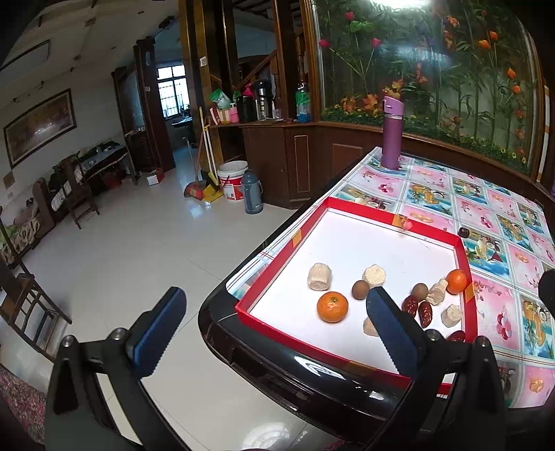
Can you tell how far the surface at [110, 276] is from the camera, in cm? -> 128.8 cm
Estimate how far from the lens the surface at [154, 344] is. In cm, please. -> 6.7 cm
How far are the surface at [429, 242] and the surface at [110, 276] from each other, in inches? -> 74.2 in
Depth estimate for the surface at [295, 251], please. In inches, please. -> 11.6 in
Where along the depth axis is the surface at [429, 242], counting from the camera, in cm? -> 29.6 cm
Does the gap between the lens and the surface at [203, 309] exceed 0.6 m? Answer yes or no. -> no
